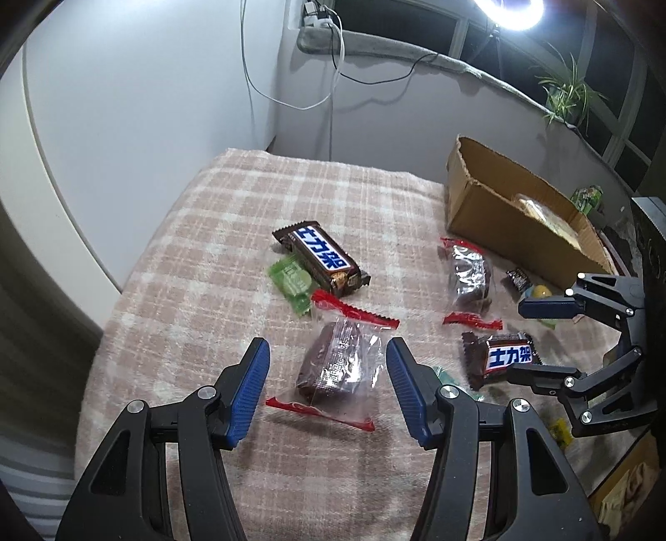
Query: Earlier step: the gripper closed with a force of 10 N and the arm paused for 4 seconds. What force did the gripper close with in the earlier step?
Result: 10 N
Query: How far away from the viewer does point (366, 233) sit?
Result: 22.8 cm
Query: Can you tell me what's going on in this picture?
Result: A robot gripper is reaching toward a clear, red-edged snack packet on a cloth-covered table, with other wrapped snacks, a cardboard box and a second gripper nearby.
Query: Quick one: depth of the brownie pack at (339, 364)?
Result: 12.1 cm
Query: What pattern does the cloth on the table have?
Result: A plaid check pattern
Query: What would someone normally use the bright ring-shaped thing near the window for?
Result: It is a light, used to illuminate the area.
Query: Give an estimate of the distance between point (264, 353) and point (422, 475).
Result: 11.7 cm
Query: I need the actual distance from the brownie pack at (339, 364) to point (500, 324), not the on-screen one.
Result: 14.3 cm
